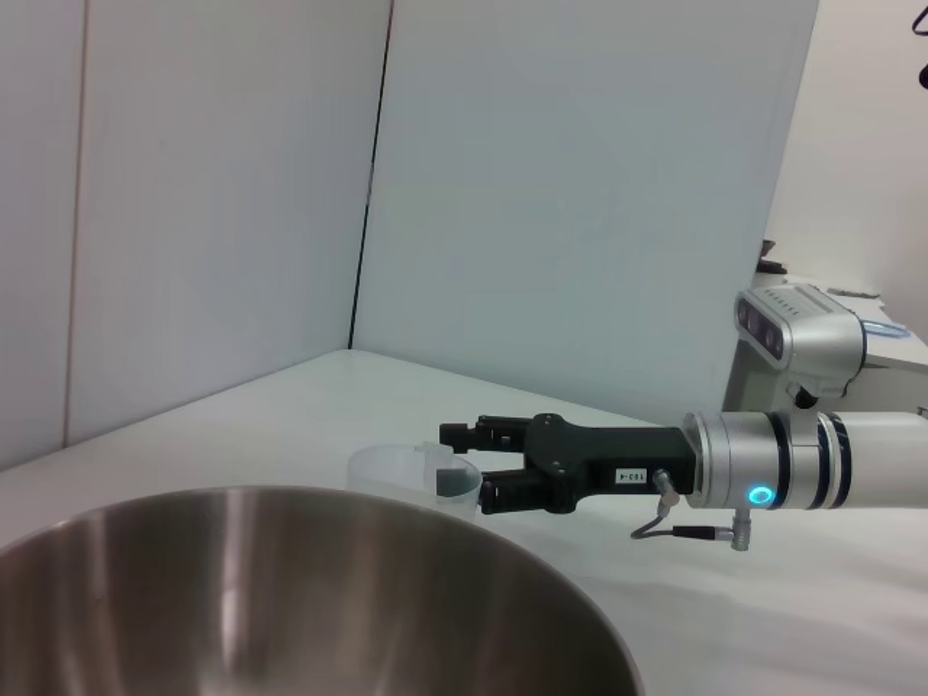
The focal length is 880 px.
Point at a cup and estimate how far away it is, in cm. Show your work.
Pixel: (395, 467)
Edges: (351, 456), (479, 488)
Size in pixels = √((479 - 351)² + (488 - 456)²) = 132 px
Actual size ≈ 7.2 cm
Distance from the camera = focal length × actual size / size in pixels = 880 × 7.2 / 132 = 48.0 cm
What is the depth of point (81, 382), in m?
0.60
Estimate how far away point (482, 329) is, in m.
0.94
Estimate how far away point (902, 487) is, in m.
0.48
